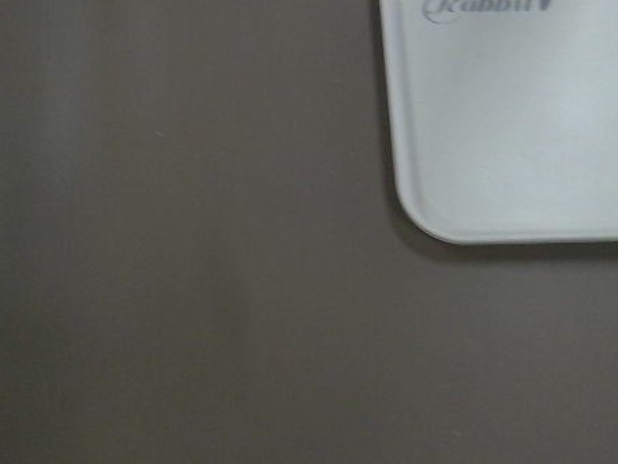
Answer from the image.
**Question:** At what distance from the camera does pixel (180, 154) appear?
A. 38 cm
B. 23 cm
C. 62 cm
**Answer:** A. 38 cm

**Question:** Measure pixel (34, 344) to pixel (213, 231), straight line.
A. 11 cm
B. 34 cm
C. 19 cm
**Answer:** A. 11 cm

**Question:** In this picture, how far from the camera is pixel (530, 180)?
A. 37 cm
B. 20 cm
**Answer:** A. 37 cm

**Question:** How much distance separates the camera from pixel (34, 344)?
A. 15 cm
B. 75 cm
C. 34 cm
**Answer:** C. 34 cm

